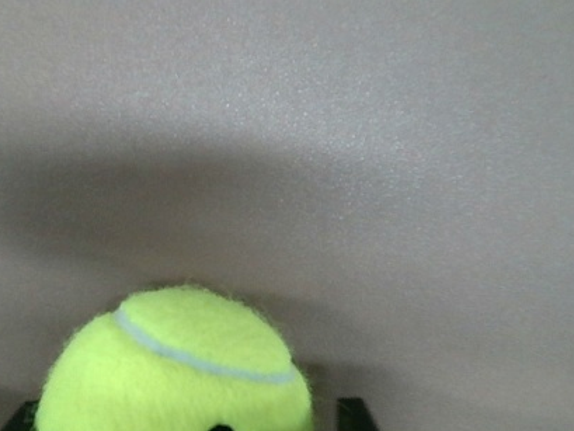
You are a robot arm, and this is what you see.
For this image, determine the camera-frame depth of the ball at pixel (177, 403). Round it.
4 inches
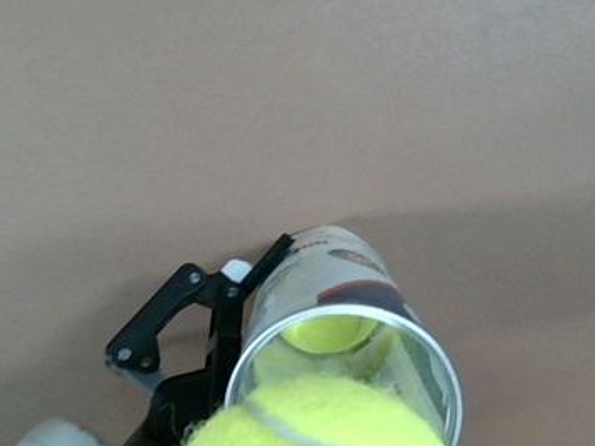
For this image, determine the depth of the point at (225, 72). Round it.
15 inches
